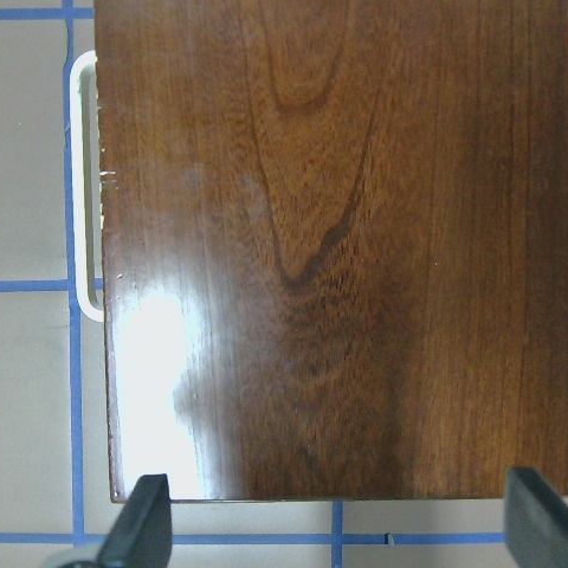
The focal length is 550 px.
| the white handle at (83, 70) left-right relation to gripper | Left. |
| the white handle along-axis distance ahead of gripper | 8.2 inches. |
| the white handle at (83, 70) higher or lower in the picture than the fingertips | Higher. |
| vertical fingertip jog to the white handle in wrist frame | Up by 6.8 inches. |
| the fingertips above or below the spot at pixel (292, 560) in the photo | Above. |
